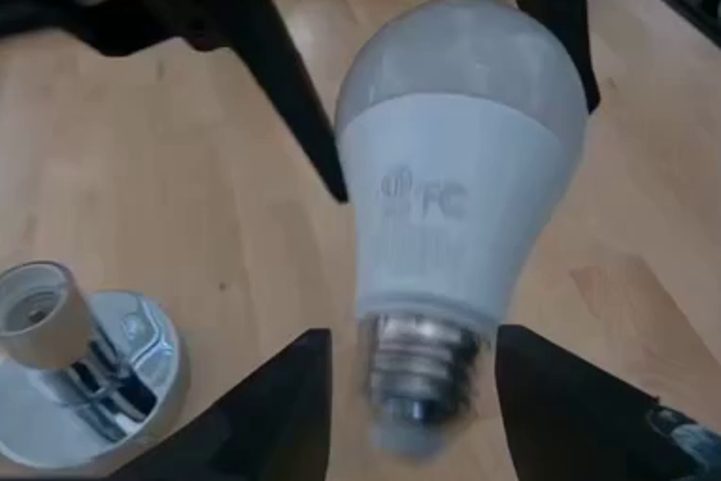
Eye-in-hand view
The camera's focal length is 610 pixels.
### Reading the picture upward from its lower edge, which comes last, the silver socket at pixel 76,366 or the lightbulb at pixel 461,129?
the lightbulb

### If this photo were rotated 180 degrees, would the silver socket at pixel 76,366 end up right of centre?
yes

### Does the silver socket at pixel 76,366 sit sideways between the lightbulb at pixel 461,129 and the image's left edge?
yes

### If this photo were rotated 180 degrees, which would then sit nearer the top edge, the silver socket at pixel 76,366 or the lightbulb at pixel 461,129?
the silver socket

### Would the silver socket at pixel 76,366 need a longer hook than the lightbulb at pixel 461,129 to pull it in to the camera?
yes

